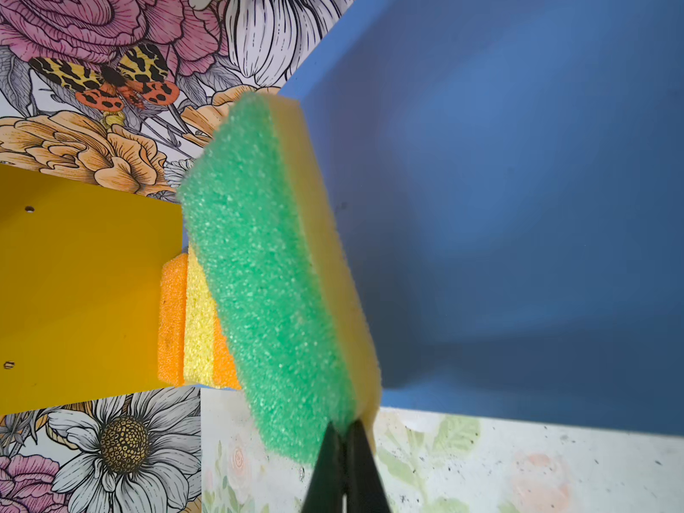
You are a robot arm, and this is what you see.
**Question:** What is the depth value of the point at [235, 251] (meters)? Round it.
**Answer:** 0.11

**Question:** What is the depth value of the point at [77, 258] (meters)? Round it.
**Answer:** 0.28

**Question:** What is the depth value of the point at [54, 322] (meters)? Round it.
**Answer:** 0.26

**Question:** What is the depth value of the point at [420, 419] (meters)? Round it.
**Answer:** 0.26

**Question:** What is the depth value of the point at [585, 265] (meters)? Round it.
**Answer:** 0.08

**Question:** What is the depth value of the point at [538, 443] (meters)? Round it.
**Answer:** 0.19

